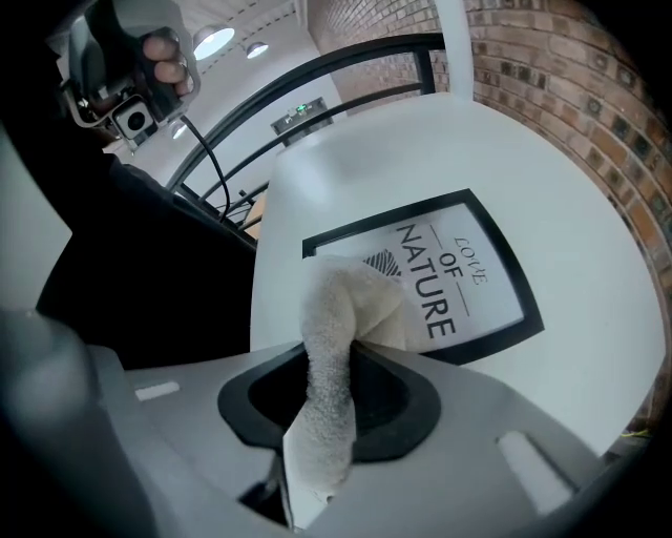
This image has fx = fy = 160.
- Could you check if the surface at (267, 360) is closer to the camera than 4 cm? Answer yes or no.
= No
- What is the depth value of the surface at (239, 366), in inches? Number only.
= 2.4
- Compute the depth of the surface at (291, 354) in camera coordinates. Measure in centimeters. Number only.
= 7.9
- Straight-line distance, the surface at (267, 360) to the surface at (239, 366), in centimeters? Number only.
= 1.4
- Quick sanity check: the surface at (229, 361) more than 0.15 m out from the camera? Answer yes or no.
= No
